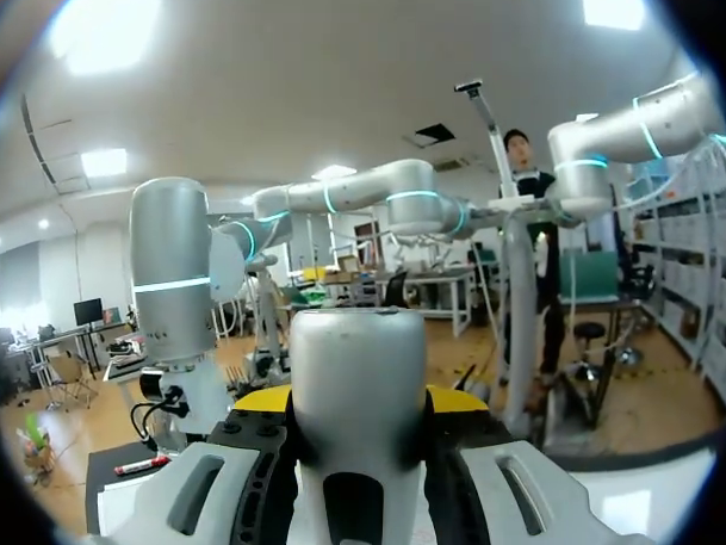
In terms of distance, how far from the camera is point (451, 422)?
0.238 ft

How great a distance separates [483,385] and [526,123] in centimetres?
311.0

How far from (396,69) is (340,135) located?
4.185 feet

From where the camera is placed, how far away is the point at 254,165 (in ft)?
10.208

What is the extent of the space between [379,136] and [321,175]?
1475 mm

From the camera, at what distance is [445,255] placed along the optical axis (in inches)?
128.43

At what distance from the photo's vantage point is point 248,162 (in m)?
2.993

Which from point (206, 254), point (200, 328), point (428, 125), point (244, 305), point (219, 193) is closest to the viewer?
point (200, 328)

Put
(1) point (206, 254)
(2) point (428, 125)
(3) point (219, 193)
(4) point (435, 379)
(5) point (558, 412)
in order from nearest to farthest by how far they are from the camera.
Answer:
1. (1) point (206, 254)
2. (5) point (558, 412)
3. (4) point (435, 379)
4. (2) point (428, 125)
5. (3) point (219, 193)

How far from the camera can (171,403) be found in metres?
0.177

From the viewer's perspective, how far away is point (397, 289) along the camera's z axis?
2392 millimetres

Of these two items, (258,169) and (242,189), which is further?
(242,189)

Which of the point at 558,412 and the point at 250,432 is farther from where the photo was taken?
the point at 558,412

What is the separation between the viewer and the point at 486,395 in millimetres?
1126

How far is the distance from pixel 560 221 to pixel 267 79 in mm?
2155

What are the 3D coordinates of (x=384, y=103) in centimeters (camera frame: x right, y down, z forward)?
(21.2, -171.5, 213.4)

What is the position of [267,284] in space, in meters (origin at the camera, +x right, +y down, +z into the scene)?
(-0.833, 0.101, 2.100)

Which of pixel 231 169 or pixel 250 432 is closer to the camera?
pixel 250 432

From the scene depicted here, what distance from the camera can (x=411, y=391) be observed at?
3.01 inches

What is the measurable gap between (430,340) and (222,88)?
341.7 centimetres

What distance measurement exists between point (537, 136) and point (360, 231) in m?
4.190

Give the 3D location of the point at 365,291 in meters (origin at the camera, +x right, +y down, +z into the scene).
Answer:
(0.046, 0.371, 4.900)

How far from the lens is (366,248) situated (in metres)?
5.556
